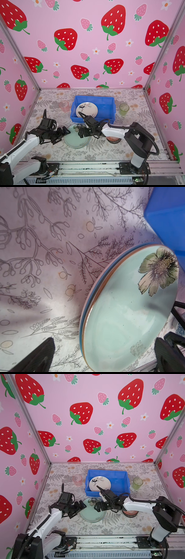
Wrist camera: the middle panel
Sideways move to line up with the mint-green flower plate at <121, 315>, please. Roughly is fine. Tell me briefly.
Should be 0.03 meters right.
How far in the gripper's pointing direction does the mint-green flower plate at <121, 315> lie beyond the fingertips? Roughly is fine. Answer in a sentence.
The mint-green flower plate at <121, 315> is 0.06 meters ahead.
